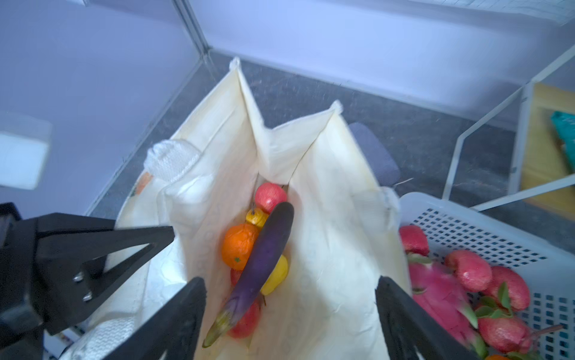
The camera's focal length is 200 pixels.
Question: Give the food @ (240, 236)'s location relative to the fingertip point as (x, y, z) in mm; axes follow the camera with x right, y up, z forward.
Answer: (-78, -44, 227)

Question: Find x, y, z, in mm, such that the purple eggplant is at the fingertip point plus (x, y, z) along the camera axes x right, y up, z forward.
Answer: (-35, -59, 208)

